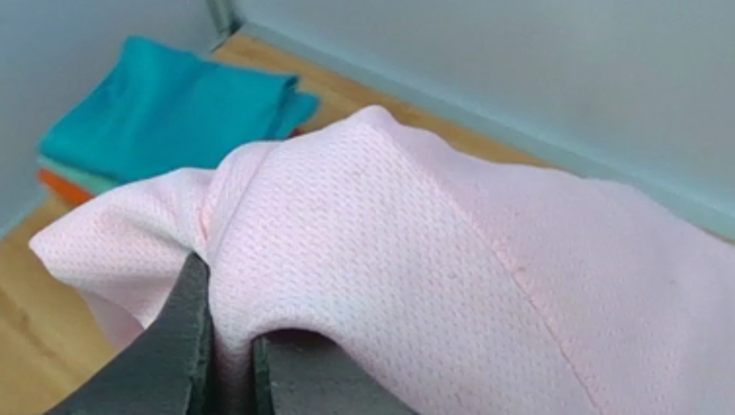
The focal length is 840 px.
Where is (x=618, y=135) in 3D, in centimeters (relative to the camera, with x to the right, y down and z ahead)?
(22.4, -6.7, 79.5)

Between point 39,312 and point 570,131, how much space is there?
0.553m

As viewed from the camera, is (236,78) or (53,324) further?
(236,78)

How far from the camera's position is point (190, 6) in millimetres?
1008

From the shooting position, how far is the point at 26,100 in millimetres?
868

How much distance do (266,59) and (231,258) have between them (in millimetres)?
931

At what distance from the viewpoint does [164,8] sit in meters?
0.977

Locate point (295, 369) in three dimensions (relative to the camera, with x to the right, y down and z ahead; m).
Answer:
(-0.008, 0.017, 0.092)

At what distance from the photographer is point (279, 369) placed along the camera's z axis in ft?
0.300

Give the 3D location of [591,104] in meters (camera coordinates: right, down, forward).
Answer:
(0.198, -0.094, 0.786)

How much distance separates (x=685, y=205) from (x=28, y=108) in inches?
26.12

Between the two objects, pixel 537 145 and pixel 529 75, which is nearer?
pixel 529 75

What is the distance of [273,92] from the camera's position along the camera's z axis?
0.873 metres

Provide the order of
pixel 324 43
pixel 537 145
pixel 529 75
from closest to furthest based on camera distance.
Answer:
pixel 529 75 → pixel 537 145 → pixel 324 43

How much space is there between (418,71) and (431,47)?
0.044 meters

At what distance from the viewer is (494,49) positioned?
0.813 m

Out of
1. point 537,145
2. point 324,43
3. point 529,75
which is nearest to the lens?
point 529,75

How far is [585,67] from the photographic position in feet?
2.483

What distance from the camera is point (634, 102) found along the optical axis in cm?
75.4

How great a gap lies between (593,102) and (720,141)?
10.9 centimetres

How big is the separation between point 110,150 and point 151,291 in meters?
0.700

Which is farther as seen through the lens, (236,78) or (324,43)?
(324,43)

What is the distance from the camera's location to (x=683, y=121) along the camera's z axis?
0.737 m
